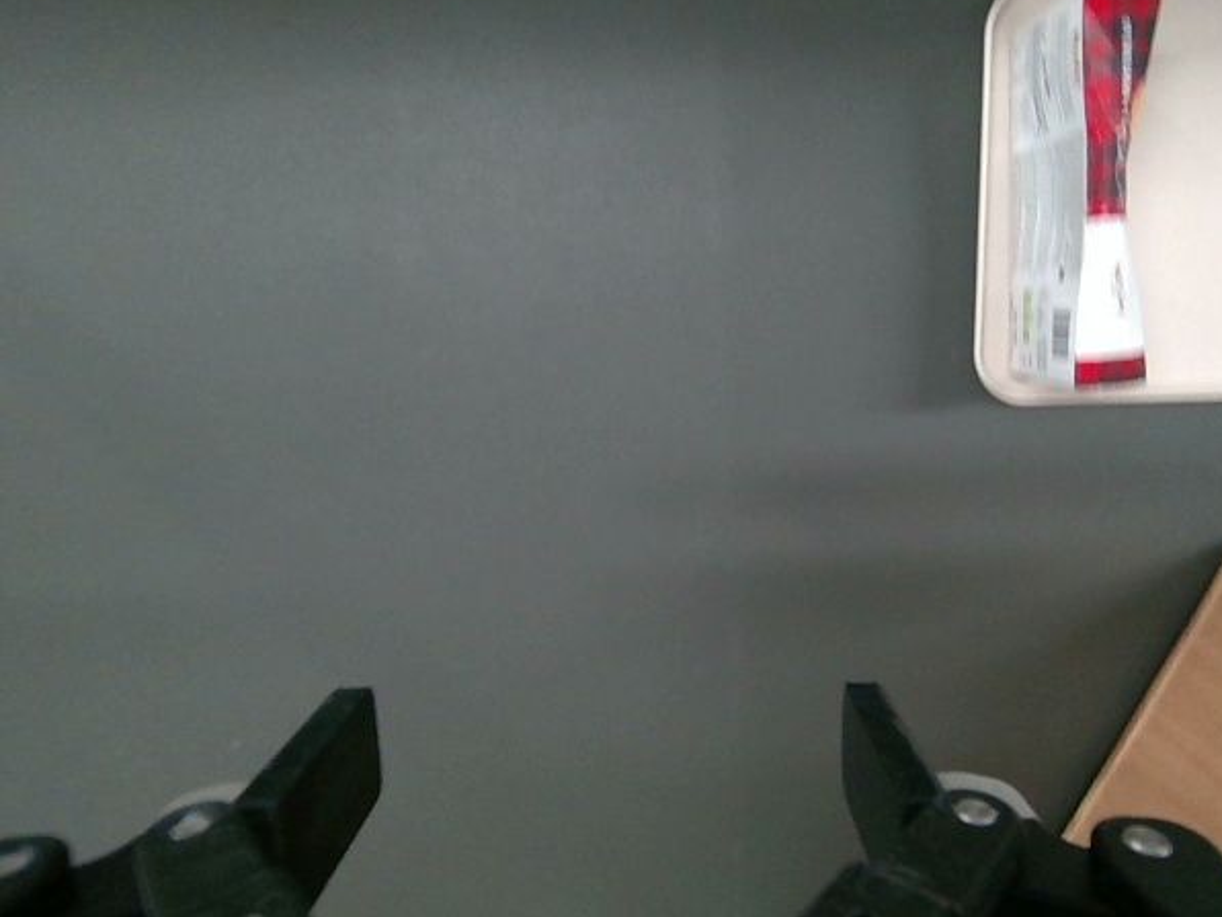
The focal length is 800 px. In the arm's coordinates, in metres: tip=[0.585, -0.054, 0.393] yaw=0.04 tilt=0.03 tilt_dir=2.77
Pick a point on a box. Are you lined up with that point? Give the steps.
Box: pixel (1085, 181)
Going straight down, the gripper lands at: (658, 427)
Offset right in the image: about 0.236 m
Offset up in the image: about 0.146 m
Image right, in the arm's axes = (cos(yaw), sin(yaw)) = (cos(0.04), sin(0.04)) = (0.999, 0.040)
Image up, in the arm's axes = (-sin(yaw), cos(yaw)) = (-0.040, 0.999)
Move = offset right * image right + offset up * image up = 0.236 * (0.999, 0.040) + 0.146 * (-0.040, 0.999) = (0.230, 0.155) m
Goal = tip + move = (0.585, -0.054) + (0.230, 0.155) = (0.815, 0.101) m
Distance to move = sqrt(0.230^2 + 0.155^2) = 0.277 m
Lined up (within 0.02 m)? 0.277 >= 0.02, so no
